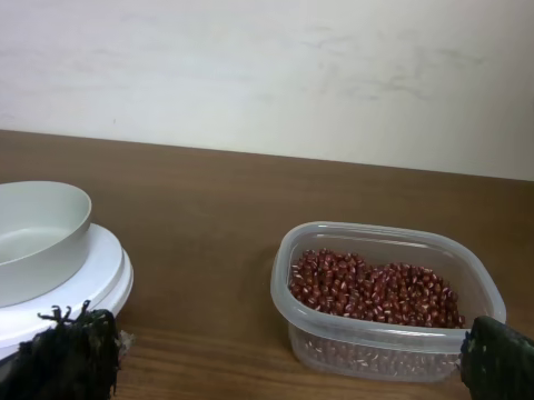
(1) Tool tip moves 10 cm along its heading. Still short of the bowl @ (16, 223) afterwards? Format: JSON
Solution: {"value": true}
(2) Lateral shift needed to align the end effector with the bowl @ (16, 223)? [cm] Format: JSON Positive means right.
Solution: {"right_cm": -24.7}
